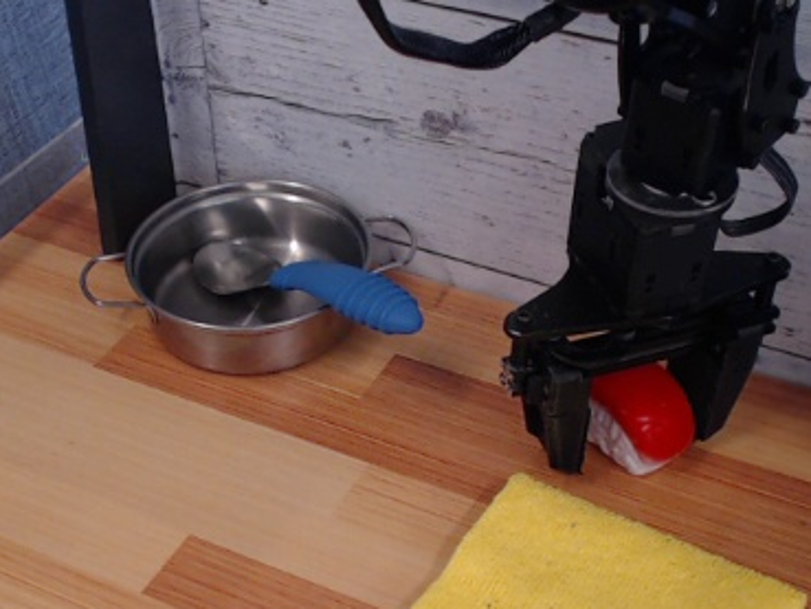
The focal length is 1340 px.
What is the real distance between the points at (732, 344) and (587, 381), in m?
0.055
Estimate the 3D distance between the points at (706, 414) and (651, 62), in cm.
14.0
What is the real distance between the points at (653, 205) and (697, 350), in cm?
8.1
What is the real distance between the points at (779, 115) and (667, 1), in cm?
8.1
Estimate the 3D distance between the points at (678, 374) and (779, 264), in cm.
5.9
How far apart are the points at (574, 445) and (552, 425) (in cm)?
1.5
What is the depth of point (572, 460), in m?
0.471
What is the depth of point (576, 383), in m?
0.441
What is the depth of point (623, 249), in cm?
42.5
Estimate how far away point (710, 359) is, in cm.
47.0
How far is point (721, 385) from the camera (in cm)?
46.9
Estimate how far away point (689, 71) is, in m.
0.387
